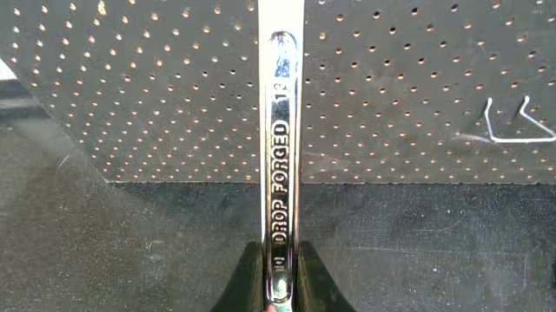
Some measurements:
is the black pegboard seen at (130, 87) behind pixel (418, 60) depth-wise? Yes
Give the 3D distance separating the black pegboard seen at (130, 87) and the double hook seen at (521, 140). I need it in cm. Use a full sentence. In the real scene, the black pegboard seen at (130, 87) and the double hook seen at (521, 140) are separated by 38.9 cm, point to point.
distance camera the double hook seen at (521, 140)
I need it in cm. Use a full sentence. The double hook seen at (521, 140) lies at roughly 26.7 cm from the camera.
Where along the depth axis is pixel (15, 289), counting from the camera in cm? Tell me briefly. The camera is separated from pixel (15, 289) by 33.7 cm.
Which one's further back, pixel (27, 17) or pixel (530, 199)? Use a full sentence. From the camera's viewpoint, the farther of pixel (27, 17) and pixel (530, 199) is pixel (530, 199).
